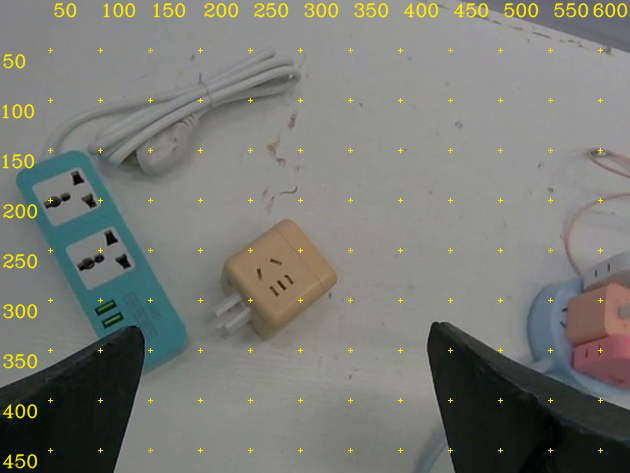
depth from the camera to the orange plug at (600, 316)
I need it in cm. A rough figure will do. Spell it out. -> Thirty-six centimetres.
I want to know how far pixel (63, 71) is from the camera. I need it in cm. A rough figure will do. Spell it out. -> Thirty-nine centimetres.
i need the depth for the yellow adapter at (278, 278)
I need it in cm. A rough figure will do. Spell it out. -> Thirty-one centimetres.
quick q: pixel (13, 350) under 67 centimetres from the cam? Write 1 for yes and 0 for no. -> 1
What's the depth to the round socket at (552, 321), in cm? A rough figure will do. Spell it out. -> Thirty-nine centimetres.
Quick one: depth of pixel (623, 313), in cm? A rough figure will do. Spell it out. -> Thirty-six centimetres.
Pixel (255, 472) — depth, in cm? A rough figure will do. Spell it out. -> Thirty-two centimetres.
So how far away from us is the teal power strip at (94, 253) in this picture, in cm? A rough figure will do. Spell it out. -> Thirty-two centimetres.
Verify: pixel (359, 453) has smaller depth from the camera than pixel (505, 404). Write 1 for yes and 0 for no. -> 0
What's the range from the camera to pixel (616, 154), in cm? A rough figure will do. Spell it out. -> Fifty centimetres.
